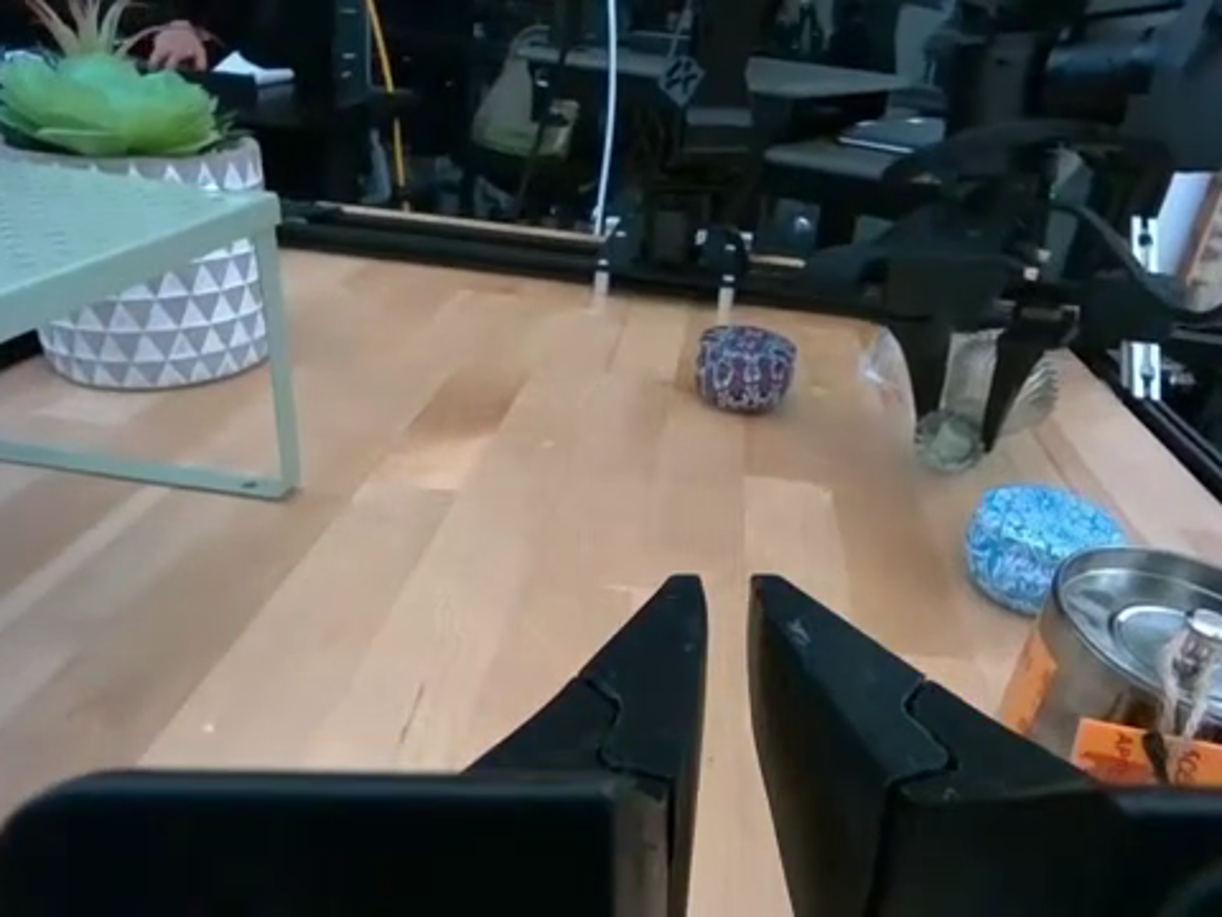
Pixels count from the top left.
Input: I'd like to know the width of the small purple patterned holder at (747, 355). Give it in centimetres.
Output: 5.7 centimetres
